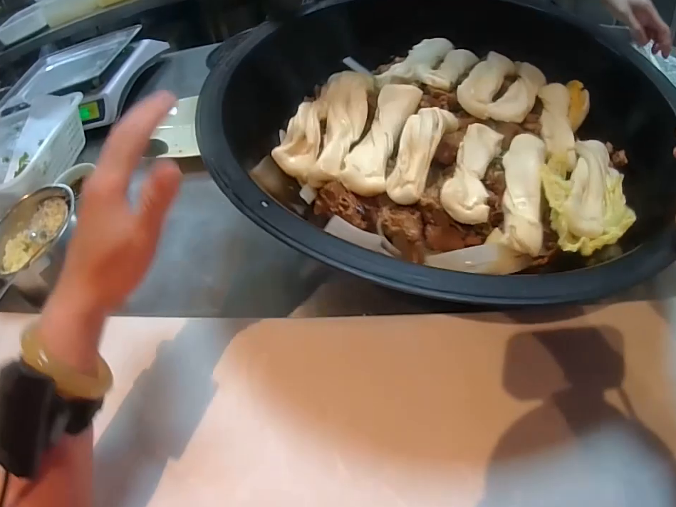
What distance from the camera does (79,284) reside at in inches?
9.01

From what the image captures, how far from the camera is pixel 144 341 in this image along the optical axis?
40.7 centimetres

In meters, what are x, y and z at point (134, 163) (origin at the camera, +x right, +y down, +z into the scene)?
(-0.120, -0.054, 0.237)

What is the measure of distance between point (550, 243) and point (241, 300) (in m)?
0.322

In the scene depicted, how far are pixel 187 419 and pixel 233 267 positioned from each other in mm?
196

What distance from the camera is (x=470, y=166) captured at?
1.237 ft

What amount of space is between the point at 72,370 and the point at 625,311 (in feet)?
1.589

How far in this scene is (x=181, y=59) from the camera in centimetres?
95.1

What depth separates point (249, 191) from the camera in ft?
1.013

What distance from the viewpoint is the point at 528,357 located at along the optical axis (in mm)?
362

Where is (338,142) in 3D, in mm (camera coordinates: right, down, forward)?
(1, -106, 409)

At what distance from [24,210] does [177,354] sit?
0.344 m

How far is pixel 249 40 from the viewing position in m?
0.468

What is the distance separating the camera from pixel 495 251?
340 mm

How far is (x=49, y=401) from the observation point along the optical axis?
205 millimetres

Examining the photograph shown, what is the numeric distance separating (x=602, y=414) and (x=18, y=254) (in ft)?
2.336

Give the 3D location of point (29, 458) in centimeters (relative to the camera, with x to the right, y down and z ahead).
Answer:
(-18.0, 12.2, 18.9)

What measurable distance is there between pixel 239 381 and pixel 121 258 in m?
0.185
